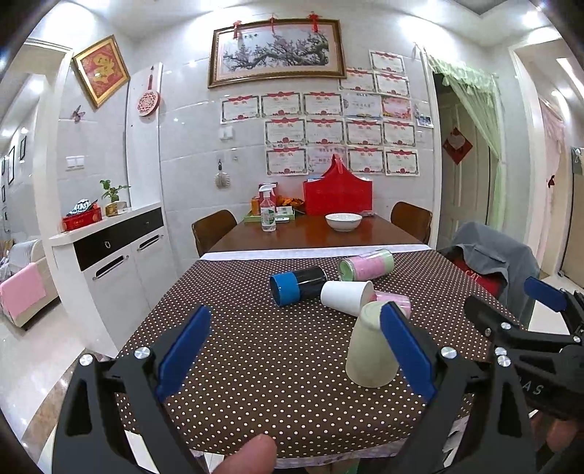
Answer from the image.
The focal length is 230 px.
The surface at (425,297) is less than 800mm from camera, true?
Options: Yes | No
Yes
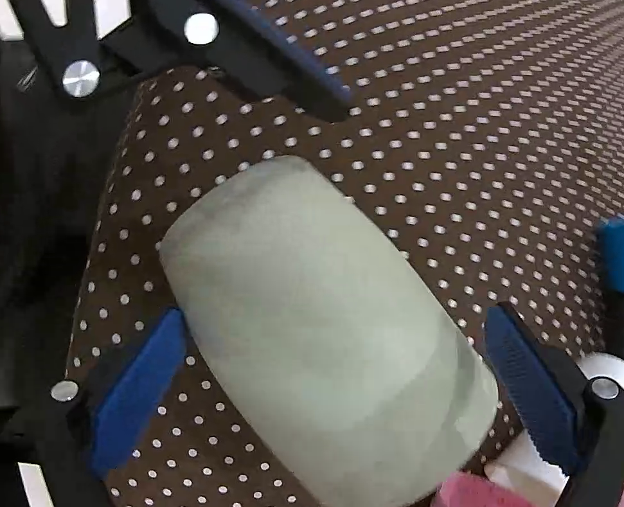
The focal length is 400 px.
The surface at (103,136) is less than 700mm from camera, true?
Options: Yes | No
Yes
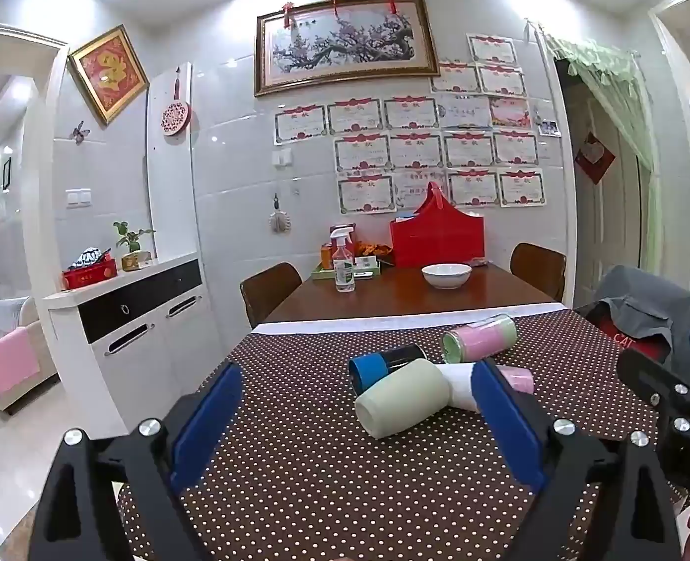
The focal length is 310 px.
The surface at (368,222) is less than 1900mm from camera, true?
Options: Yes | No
Yes
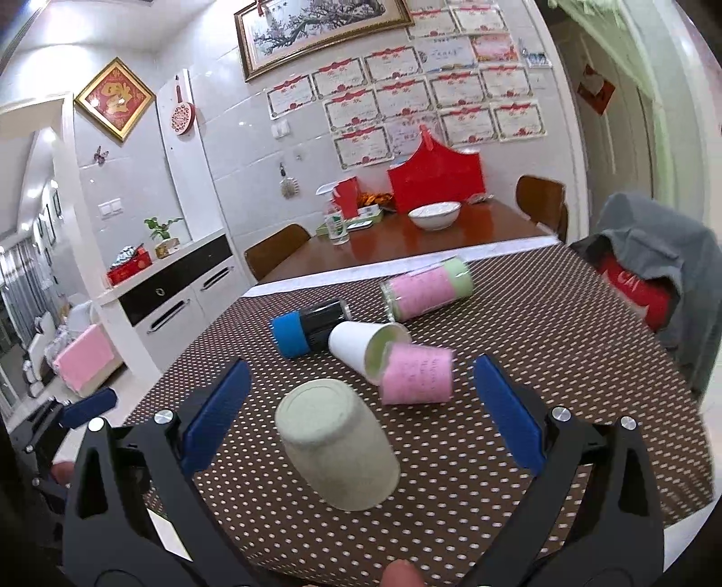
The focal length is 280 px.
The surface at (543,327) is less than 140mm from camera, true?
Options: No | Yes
No
